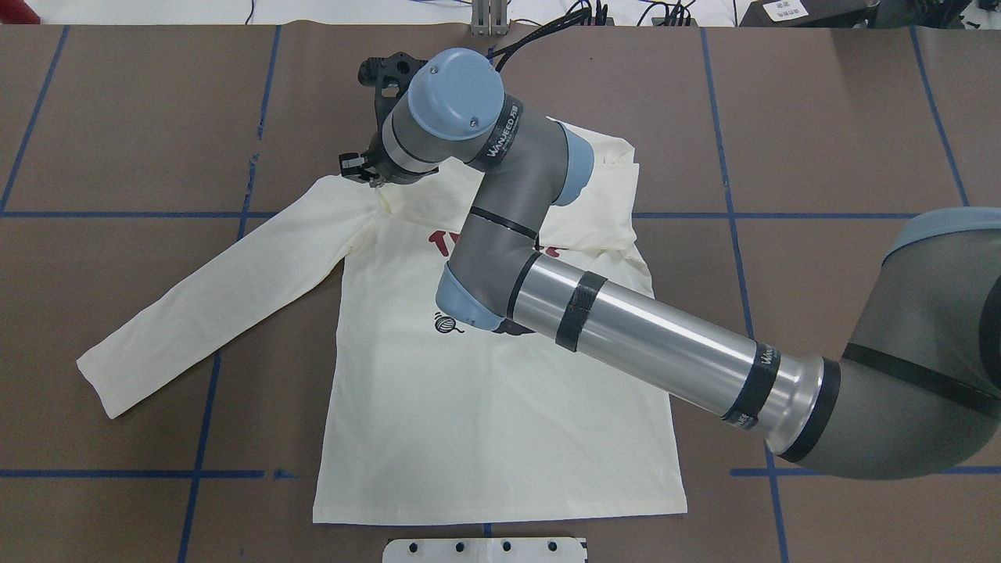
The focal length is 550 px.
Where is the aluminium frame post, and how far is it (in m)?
(489, 18), 0.993 m
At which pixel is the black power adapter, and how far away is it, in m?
(762, 13), 1.125 m
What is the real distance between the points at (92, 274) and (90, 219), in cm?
10.2
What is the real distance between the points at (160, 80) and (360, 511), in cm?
83.5
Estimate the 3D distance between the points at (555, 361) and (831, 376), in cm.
41.2
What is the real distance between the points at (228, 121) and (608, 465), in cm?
85.2
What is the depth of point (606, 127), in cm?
96.7
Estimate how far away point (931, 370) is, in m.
0.413
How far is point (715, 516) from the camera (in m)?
0.742
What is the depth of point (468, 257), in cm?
53.8
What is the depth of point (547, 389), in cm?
79.7
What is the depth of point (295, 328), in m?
0.827
